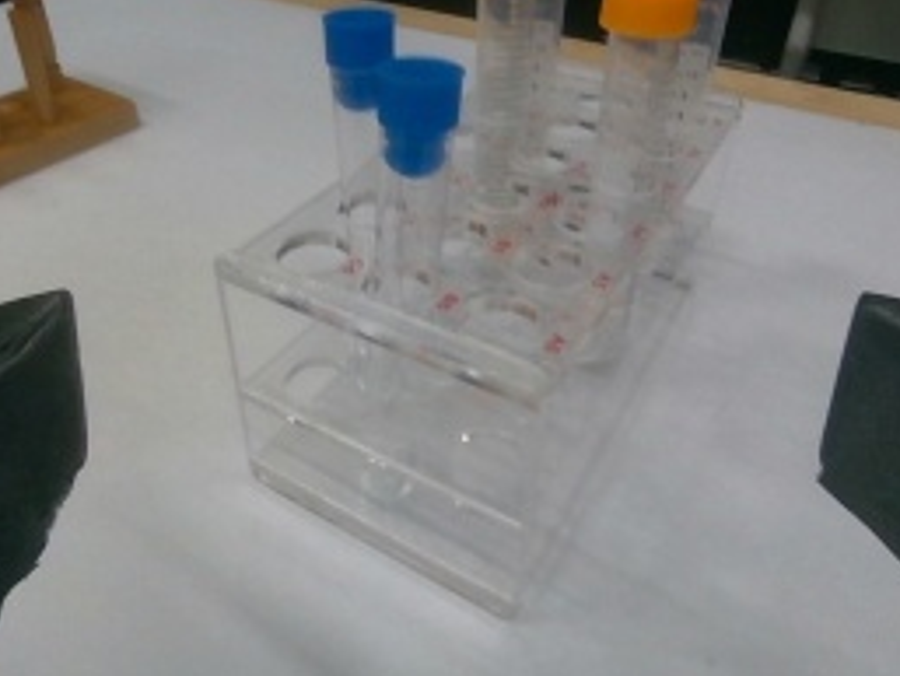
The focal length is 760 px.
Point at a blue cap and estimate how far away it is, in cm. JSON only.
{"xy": [418, 78], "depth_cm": 13.7}
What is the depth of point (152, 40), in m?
0.527
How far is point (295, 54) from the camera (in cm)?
49.7
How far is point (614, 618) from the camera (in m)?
0.174
